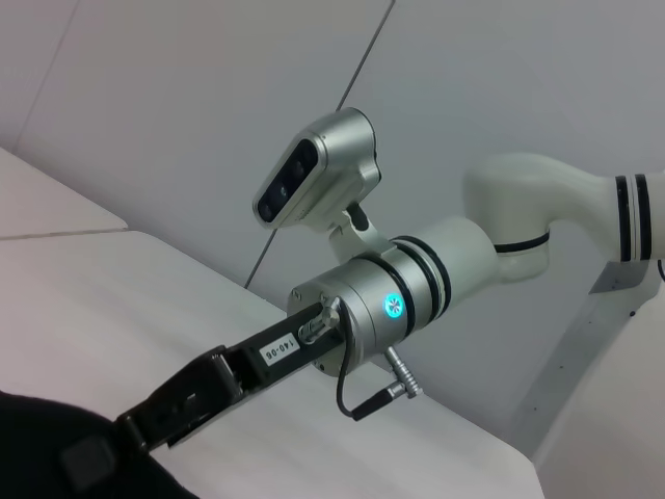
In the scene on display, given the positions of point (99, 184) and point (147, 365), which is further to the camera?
point (99, 184)

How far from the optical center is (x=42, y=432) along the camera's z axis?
1.108 ft

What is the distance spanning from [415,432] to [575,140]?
0.404 metres

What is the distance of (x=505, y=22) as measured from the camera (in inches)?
30.54

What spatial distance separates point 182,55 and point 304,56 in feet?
0.546

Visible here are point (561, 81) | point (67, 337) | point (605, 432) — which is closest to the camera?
point (67, 337)

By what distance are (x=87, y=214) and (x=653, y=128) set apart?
0.695m

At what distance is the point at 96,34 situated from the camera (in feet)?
2.836

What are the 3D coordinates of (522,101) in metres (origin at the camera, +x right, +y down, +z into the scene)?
(0.242, -0.187, 0.783)

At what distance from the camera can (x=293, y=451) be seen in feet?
1.605

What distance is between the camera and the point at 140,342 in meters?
0.534

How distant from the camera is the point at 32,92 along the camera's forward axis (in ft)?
2.899

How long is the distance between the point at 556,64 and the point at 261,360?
60.4 cm

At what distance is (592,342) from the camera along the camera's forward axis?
194.1 centimetres

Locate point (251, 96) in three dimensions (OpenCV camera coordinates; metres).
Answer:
(-0.097, -0.209, 0.843)

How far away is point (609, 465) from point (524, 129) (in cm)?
156.6

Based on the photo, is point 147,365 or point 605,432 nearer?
point 147,365

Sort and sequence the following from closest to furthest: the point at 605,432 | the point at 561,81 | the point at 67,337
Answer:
the point at 67,337, the point at 561,81, the point at 605,432

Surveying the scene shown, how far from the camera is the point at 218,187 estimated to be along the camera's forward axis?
34.00 inches

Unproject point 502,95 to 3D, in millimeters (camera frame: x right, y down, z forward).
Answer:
(218, -195, 786)

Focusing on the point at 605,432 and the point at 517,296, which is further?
the point at 605,432

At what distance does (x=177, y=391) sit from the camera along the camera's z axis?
332 millimetres

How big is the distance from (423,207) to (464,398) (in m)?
0.257
